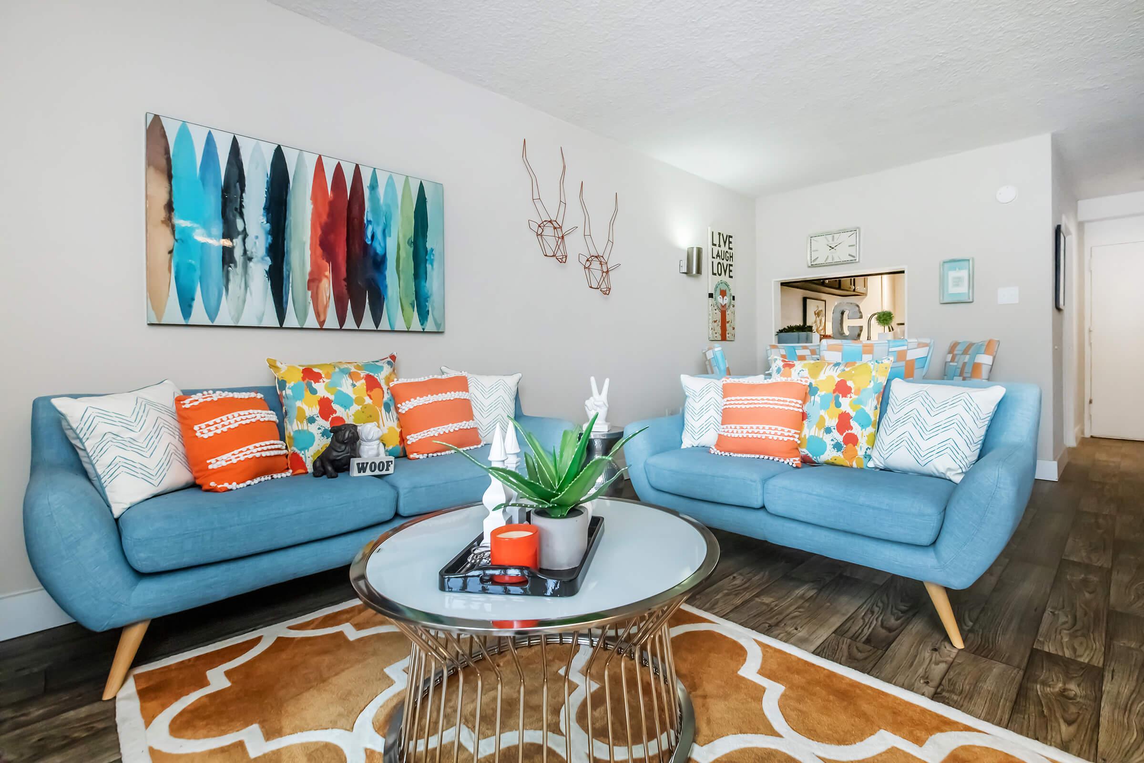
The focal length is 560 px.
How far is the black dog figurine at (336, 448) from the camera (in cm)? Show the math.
Edge pixels: (355, 424), (328, 478)
Physical span ≈ 23.7 cm
Span in pixels = √((355 - 328)² + (478 - 424)²) = 60 px
Distance from the camera = focal length · physical span / span in pixels = 560 · 23.7 / 60 = 221.2 cm
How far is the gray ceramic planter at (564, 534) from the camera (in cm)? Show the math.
Edge pixels: (572, 509), (571, 569)
Physical span ≈ 13.4 cm
Span in pixels = √((572 - 571)² + (569 - 509)²) = 60 px
Distance from the camera = focal length · physical span / span in pixels = 560 · 13.4 / 60 = 125.1 cm
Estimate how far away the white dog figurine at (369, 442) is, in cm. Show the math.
Edge pixels: (371, 422), (371, 457)
Physical span ≈ 14.5 cm
Span in pixels = 457 - 422 = 35 px
Distance from the camera = focal length · physical span / span in pixels = 560 · 14.5 / 35 = 232.0 cm
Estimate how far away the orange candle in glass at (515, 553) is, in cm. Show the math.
Edge pixels: (515, 523), (515, 584)
Physical span ≈ 13.1 cm
Span in pixels = 584 - 523 = 61 px
Distance from the camera = focal length · physical span / span in pixels = 560 · 13.1 / 61 = 120.3 cm
